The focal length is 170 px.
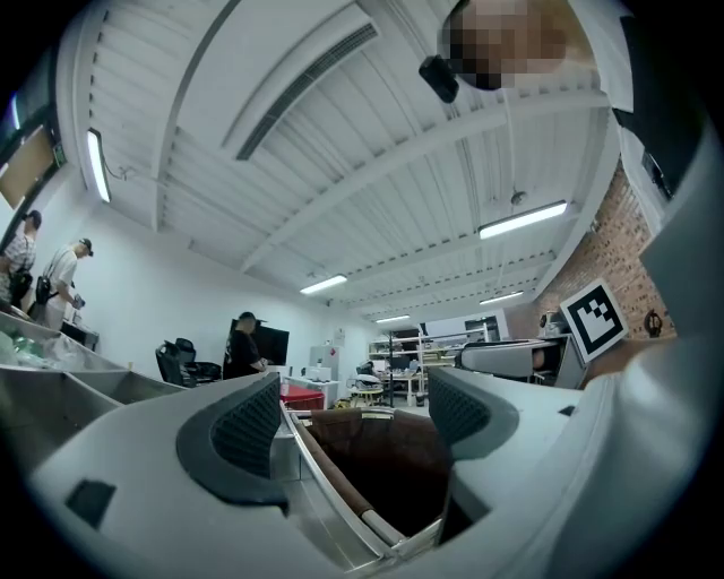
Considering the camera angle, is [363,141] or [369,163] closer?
[363,141]

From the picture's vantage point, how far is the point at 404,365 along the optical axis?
4.671 metres

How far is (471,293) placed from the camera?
449.3cm

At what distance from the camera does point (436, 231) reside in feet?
7.795

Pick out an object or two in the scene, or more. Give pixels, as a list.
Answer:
- bag (386, 464)

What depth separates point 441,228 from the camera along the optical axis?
2.313 m

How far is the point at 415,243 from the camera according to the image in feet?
8.749

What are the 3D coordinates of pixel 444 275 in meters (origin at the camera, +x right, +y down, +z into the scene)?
(1.967, -0.247, 3.668)

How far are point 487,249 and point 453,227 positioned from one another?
1.055 metres

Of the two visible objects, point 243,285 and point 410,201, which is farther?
point 243,285

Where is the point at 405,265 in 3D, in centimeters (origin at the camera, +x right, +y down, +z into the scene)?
(84.4, -37.4, 296.8)

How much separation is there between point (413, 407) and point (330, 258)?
392.0cm

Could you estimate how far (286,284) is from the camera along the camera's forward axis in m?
4.017

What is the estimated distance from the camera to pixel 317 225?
232.4 cm

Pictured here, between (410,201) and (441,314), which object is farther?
(441,314)

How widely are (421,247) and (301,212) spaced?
6.404 feet

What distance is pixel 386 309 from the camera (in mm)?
5456

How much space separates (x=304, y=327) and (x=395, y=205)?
3.515 metres
